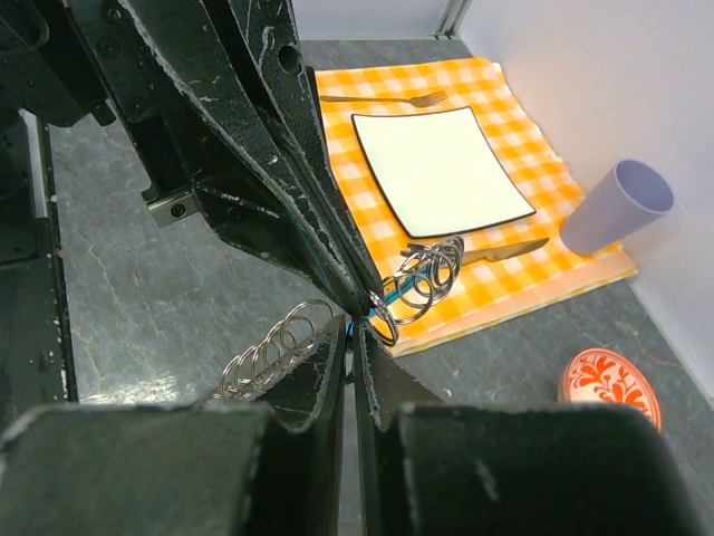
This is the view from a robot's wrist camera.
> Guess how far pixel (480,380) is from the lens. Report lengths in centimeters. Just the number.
49.8
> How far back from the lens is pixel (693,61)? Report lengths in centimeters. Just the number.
53.5
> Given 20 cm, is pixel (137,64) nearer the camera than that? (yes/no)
yes
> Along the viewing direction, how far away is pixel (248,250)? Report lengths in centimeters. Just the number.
16.8
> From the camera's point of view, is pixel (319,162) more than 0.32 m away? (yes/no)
no
